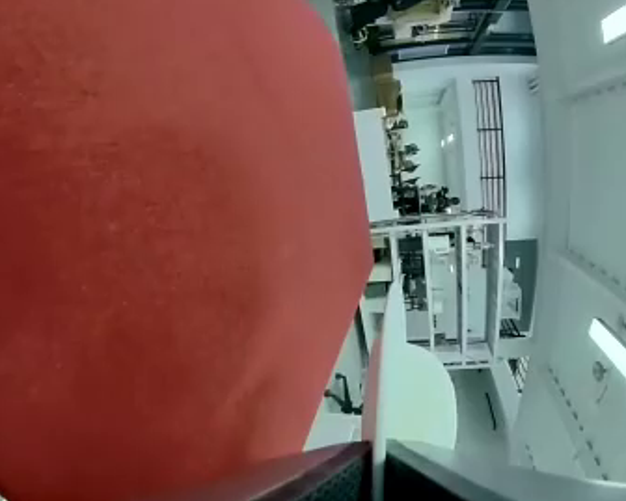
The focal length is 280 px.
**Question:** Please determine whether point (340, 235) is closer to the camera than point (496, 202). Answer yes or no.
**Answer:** yes

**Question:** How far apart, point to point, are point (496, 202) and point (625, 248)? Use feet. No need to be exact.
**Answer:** 14

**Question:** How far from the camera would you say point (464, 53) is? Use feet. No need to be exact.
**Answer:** 15

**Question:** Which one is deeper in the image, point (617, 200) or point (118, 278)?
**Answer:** point (617, 200)

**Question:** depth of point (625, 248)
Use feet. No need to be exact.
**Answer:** 5

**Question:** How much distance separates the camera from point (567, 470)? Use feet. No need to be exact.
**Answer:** 6

